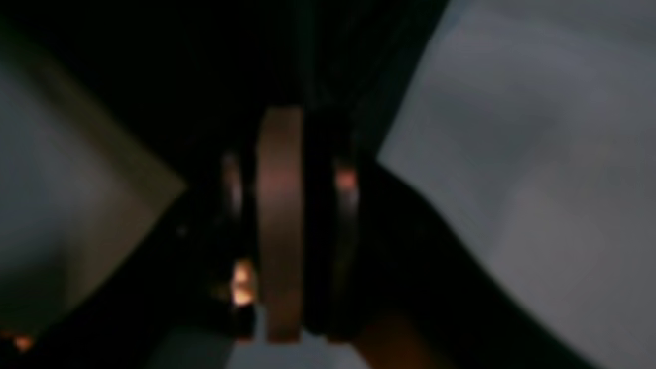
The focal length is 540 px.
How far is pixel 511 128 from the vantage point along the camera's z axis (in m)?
0.173

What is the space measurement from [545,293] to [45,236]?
0.195 metres

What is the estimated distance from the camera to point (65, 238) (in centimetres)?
22.4

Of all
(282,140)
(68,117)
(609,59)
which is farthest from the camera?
(68,117)

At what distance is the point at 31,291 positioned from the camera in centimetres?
22.9

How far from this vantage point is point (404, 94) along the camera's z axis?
0.175m

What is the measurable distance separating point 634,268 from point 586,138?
1.66 inches

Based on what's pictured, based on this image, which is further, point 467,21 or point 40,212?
point 40,212

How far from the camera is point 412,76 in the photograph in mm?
173

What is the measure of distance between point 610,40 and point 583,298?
79 millimetres

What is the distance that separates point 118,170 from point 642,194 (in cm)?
18.6

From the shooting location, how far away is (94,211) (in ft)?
0.726

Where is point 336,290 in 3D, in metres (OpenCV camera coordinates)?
(0.001, 0.018, 0.093)

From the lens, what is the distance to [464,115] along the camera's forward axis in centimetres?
17.6

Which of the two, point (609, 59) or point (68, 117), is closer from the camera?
point (609, 59)

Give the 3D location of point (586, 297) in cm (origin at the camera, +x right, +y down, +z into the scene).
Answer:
(8.0, 3.5, 17.3)

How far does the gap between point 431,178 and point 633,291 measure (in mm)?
69

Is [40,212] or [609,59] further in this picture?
[40,212]

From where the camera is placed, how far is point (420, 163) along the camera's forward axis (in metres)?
0.180

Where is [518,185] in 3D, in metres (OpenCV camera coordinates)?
(0.060, 0.000, 0.175)

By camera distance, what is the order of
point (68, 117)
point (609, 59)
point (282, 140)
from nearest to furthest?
point (282, 140) → point (609, 59) → point (68, 117)

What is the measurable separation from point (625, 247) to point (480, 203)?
0.145 feet

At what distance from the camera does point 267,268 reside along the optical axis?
9.4 cm
